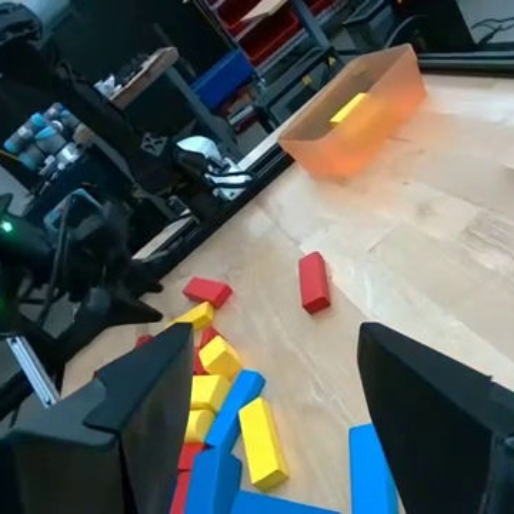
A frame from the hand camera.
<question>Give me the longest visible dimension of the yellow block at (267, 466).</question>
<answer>7.4 centimetres.</answer>
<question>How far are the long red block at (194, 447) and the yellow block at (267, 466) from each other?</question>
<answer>8.9 centimetres.</answer>
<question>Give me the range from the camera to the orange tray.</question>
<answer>58.4 centimetres.</answer>
